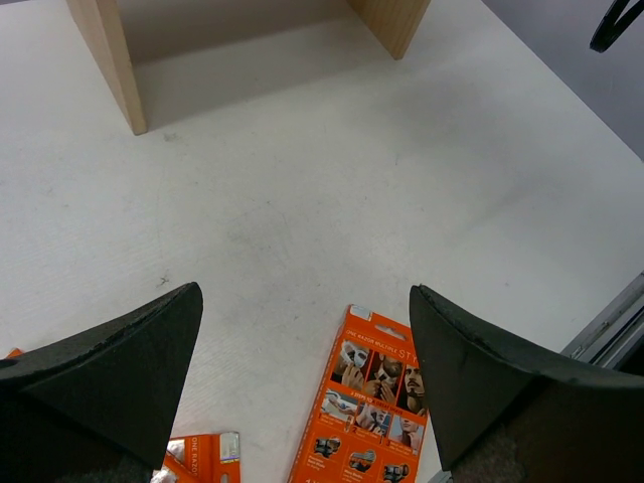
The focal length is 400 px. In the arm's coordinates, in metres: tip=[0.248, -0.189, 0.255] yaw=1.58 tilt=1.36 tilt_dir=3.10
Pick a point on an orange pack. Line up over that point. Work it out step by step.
Orange pack: pixel (367, 420)
Where the gripper would land: (257, 381)
Offset right in the picture ~ 0.096 m
Offset up in the picture ~ -0.031 m
Picture right, in the arm's axes = (cos(yaw), sin(yaw)) = (cos(1.58), sin(1.58)) = (-0.009, 1.000)
Picture up, in the arm's axes = (-sin(yaw), cos(yaw)) = (-1.000, -0.009)
Move = offset right * picture right + offset up * picture up = 0.096 * (-0.009, 1.000) + (-0.031) * (-1.000, -0.009) = (0.030, 0.096) m
New position = tip + move = (0.248, -0.189) + (0.030, 0.096) = (0.278, -0.093) m
Length of the move = sqrt(0.030**2 + 0.096**2) = 0.101 m
Already lined up (within 0.02 m)? 0.101 >= 0.02, so no
